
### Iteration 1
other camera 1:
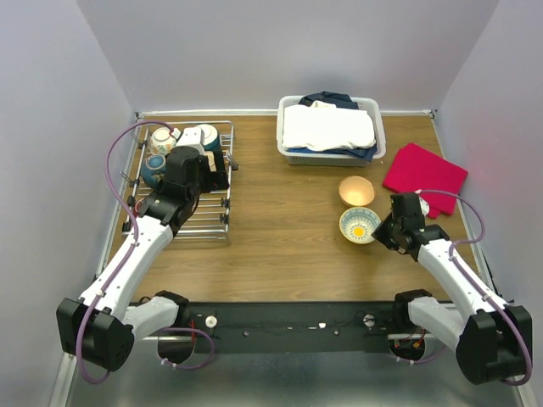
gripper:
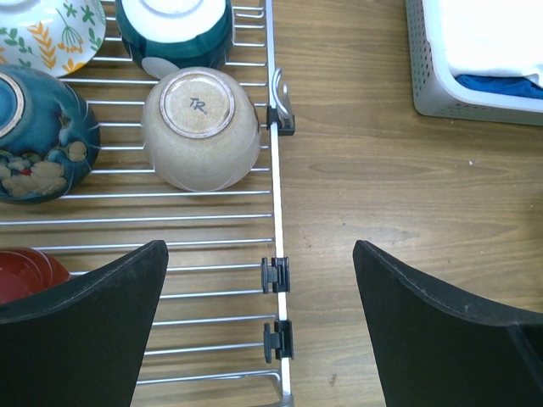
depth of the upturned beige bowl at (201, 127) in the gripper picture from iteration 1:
10.6 inches.
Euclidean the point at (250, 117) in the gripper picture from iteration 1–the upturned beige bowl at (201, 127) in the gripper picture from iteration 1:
1.8 inches.

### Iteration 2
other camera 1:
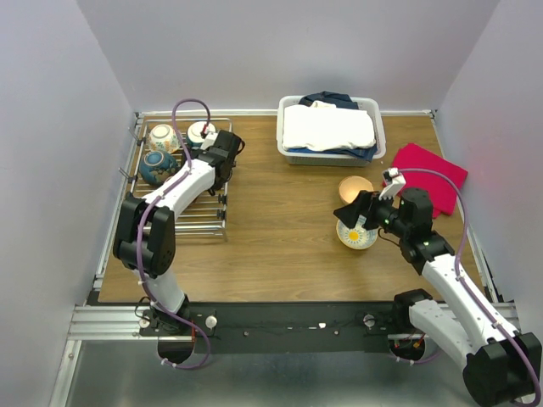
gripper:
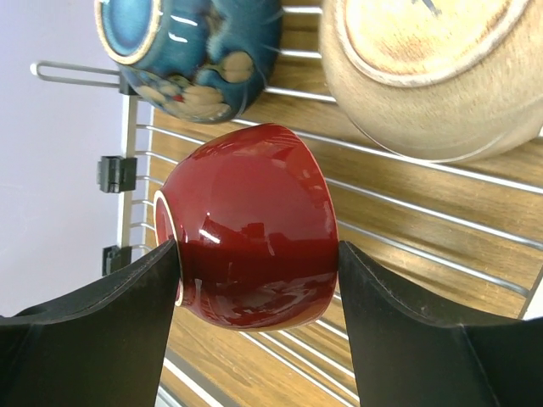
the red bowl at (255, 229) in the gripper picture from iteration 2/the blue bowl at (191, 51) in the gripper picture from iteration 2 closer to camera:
The red bowl.
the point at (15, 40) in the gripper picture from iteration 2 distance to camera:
11.1 inches.
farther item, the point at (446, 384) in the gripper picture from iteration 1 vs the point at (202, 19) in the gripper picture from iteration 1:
The point at (202, 19) in the gripper picture from iteration 1.
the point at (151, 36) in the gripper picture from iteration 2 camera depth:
6.9 inches.
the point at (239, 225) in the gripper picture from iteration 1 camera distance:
14.3 inches.
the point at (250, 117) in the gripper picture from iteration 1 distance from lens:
11.5 inches.
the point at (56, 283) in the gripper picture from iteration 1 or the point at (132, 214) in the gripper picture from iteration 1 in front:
The point at (56, 283) in the gripper picture from iteration 1.
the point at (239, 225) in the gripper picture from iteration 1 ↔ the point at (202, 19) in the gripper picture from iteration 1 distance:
8.0 inches.
